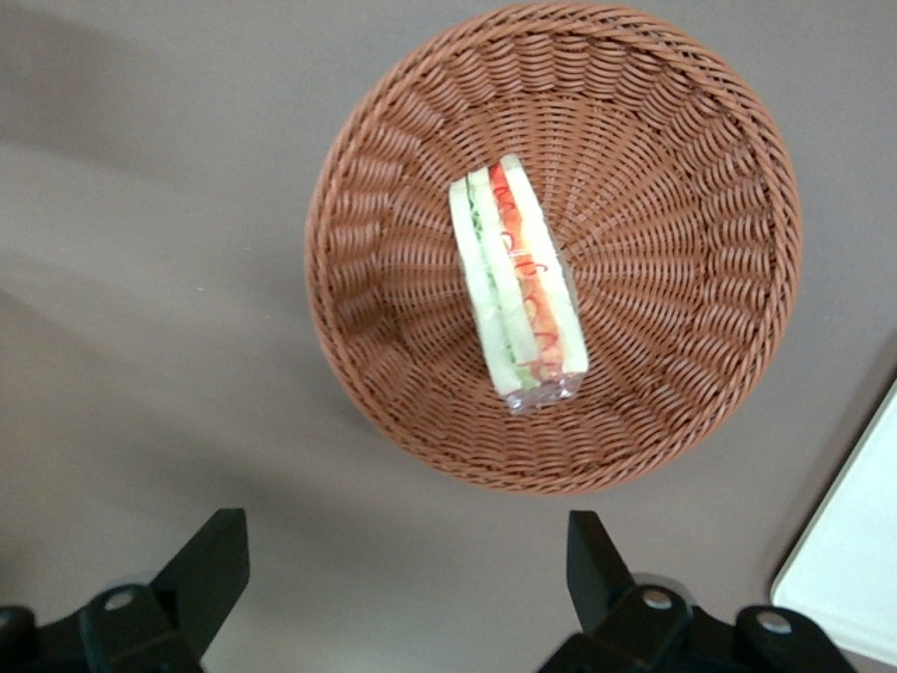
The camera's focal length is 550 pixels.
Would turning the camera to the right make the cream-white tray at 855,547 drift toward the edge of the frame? No.
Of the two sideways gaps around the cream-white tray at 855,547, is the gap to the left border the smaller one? No.
